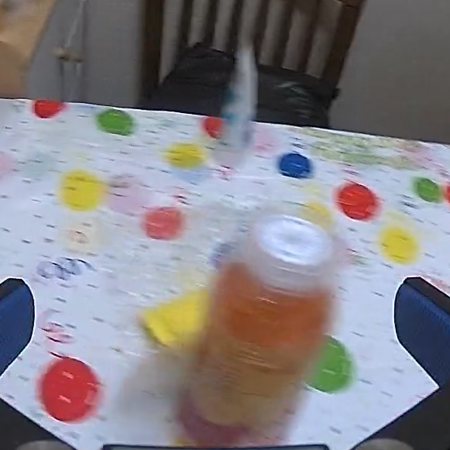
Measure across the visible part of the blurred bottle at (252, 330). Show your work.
Physical size: about 5.7 cm
Endpoints: (205, 313), (319, 355)
Apparent size = sqrt((319 - 205)^2 + (355 - 313)^2) = 121 px
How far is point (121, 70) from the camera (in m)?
1.305
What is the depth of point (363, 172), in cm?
59.9
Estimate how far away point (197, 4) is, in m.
1.221
